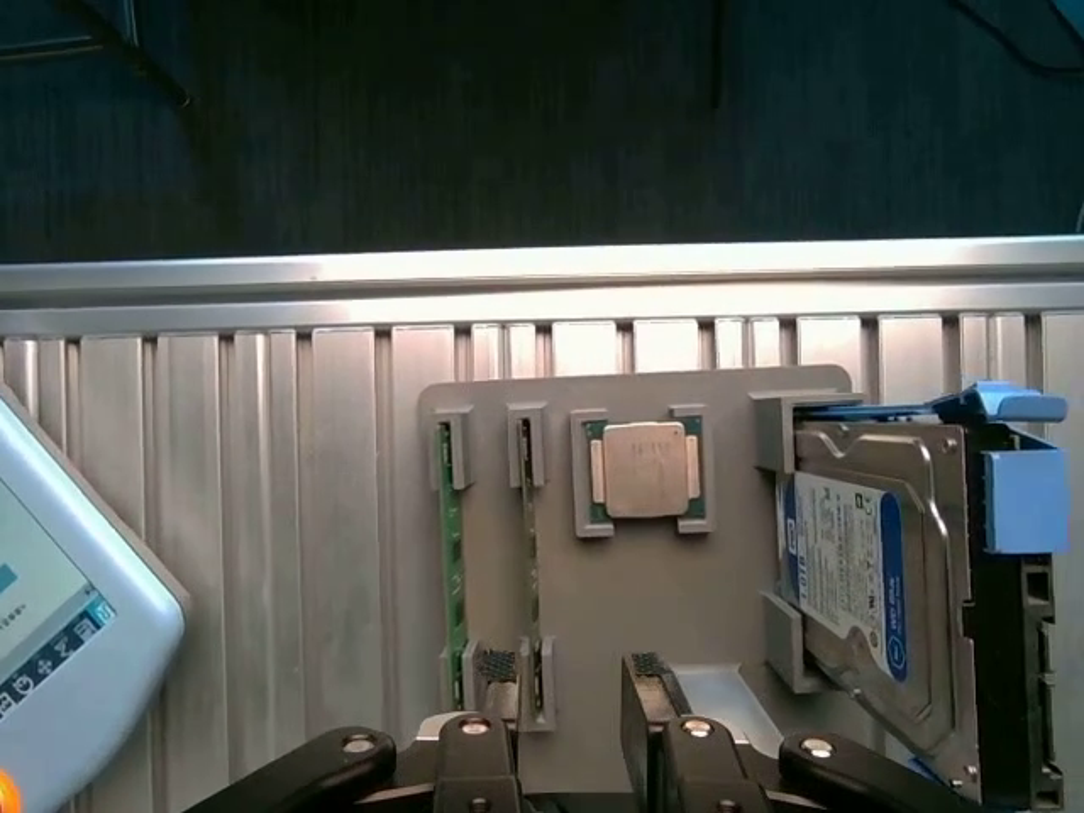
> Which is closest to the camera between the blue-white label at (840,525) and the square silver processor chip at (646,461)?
The blue-white label is closer to the camera.
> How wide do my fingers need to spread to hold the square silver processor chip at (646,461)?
Approximately 38 mm.
